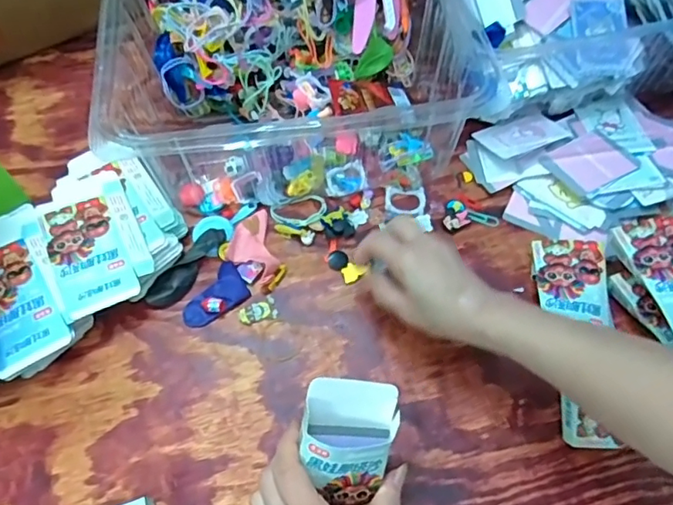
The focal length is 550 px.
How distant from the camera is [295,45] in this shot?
24.95 inches

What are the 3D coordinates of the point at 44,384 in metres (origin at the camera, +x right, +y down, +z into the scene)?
(-0.262, 0.119, 0.491)

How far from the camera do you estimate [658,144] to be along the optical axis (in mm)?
619

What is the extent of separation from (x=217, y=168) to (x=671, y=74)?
53.4 cm

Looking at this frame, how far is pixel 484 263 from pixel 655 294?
150 millimetres

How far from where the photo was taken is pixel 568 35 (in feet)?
1.986

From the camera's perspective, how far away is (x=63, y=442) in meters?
0.467

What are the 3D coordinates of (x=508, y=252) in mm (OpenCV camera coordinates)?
(175, 0, 557)

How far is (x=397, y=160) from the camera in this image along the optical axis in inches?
22.66

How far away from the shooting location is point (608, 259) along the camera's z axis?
0.533m

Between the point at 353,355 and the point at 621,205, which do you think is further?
the point at 621,205

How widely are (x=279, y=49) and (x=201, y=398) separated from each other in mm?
393

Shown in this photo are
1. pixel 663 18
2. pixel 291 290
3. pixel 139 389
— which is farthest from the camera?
pixel 663 18

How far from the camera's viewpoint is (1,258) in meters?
0.501

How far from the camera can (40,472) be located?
456mm

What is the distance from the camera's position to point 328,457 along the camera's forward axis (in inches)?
14.71

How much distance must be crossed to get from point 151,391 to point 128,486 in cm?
7.8

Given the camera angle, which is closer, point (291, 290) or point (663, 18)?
point (291, 290)

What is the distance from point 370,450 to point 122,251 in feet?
0.977

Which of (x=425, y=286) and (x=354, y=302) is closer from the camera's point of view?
(x=425, y=286)

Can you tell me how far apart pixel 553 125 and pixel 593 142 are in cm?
4.7

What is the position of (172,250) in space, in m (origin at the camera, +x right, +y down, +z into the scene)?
(-0.159, -0.002, 0.532)

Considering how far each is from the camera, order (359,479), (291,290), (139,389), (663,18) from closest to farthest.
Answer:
(359,479)
(139,389)
(291,290)
(663,18)
